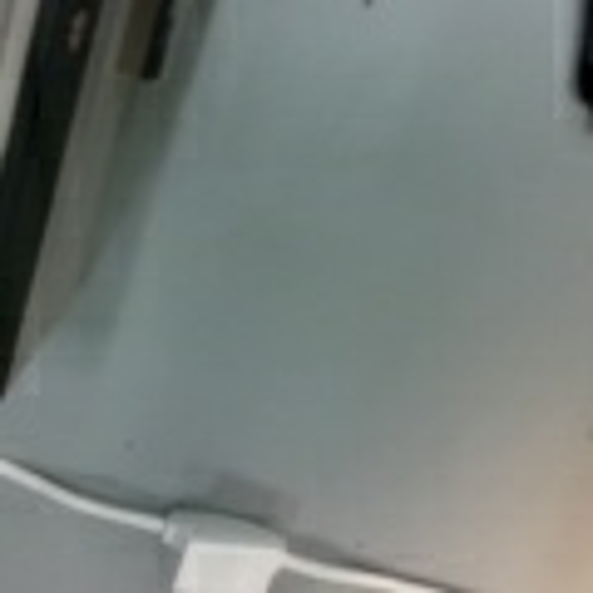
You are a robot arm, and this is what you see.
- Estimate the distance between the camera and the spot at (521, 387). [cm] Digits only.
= 33.8
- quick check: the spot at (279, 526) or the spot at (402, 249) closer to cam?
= spot at (402, 249)
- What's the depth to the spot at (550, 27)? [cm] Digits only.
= 27.7
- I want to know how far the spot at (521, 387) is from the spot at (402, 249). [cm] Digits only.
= 8.6
